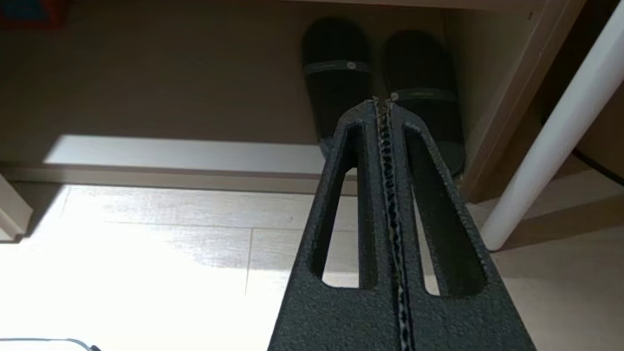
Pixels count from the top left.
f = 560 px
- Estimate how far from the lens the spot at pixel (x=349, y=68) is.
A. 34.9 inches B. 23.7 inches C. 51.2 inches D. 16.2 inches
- A. 34.9 inches
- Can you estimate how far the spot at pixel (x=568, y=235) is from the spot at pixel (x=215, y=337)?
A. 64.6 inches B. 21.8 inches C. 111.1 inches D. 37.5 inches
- B. 21.8 inches
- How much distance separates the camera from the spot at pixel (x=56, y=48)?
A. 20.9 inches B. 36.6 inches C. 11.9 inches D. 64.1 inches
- B. 36.6 inches
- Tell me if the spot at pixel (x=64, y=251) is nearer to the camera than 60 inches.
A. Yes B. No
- A. Yes
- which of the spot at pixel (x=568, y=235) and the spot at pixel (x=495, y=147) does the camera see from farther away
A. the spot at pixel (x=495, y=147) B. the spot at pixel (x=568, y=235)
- B. the spot at pixel (x=568, y=235)
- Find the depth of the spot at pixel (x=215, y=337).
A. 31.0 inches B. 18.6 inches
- A. 31.0 inches
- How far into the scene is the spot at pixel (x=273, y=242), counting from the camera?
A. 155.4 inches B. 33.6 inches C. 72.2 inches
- B. 33.6 inches
